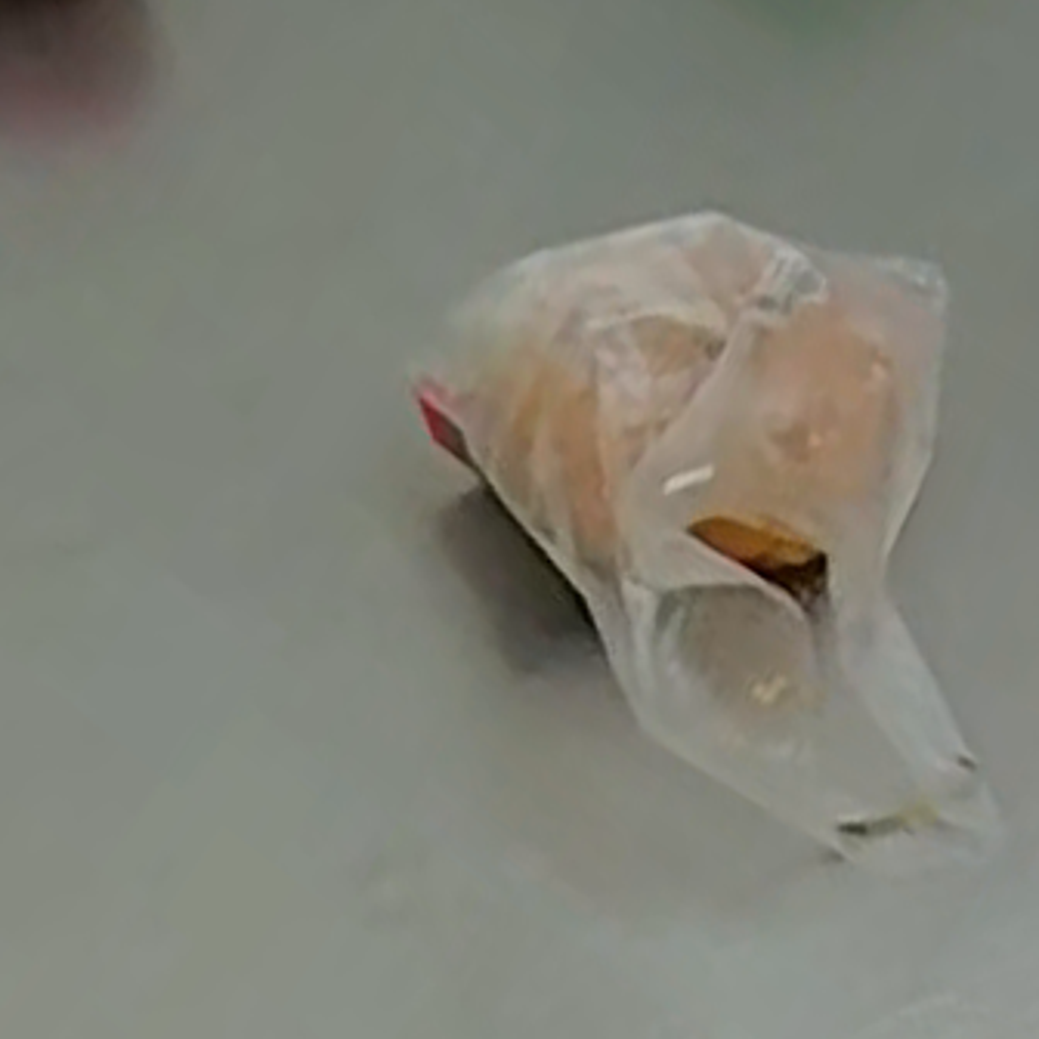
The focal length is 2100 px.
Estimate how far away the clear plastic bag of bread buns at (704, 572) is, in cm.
68.2
